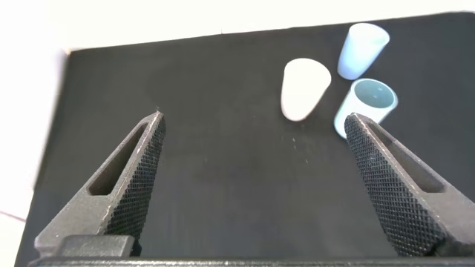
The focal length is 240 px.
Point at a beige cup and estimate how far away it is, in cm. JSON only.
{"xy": [304, 88], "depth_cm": 40.6}
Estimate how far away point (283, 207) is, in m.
0.372
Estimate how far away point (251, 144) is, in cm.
43.9
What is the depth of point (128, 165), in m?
0.088
